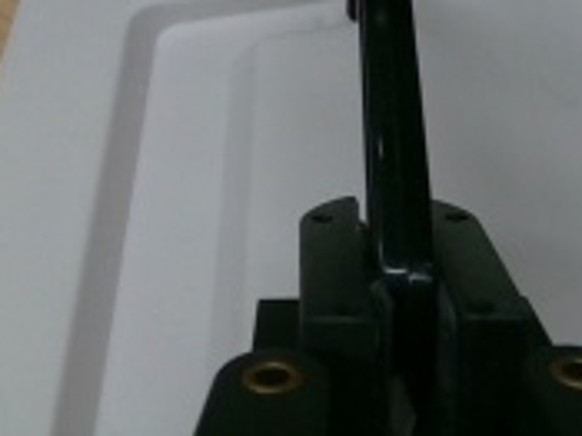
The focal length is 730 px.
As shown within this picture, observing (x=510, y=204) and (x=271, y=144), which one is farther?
(x=271, y=144)

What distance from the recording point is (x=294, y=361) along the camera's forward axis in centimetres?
7.2

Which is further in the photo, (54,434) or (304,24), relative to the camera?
(304,24)

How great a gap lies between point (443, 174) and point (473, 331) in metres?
0.102

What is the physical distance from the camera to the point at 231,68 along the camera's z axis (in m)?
0.199

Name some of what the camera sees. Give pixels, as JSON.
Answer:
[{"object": "thin handle bar", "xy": [384, 58]}]

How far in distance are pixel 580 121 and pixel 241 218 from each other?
0.084 meters

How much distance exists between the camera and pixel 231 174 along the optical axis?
0.186 meters

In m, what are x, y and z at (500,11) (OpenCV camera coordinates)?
(0.054, -0.053, 0.184)

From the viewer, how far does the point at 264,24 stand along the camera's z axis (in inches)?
7.97

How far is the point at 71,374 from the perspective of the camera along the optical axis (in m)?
0.165

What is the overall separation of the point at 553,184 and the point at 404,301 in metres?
0.095

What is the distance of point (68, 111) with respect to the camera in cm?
19.5

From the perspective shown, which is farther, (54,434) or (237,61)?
(237,61)

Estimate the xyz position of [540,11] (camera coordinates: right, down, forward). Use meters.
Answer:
(0.064, -0.053, 0.181)

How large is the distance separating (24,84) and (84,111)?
0.021 meters

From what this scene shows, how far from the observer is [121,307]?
0.177 metres

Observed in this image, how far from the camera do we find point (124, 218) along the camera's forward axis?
0.186 m
